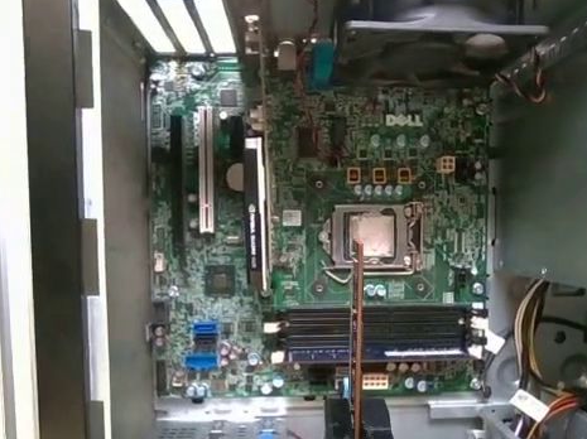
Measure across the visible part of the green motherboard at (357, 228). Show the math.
Physical span ~ 24.3 cm
Endpoints: (152, 228), (485, 228)
Span in the image = 485 - 152 = 333 px
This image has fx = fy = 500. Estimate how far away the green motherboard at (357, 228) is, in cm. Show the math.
Depth = focal length * physical span / span in the image = 500 * 24.3 / 333 = 36.5 cm
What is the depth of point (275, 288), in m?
0.365
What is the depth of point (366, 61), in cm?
26.6
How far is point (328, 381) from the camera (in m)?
0.371
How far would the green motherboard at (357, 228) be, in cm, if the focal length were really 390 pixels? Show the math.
Depth = focal length * physical span / span in the image = 390 * 24.3 / 333 = 28.5 cm
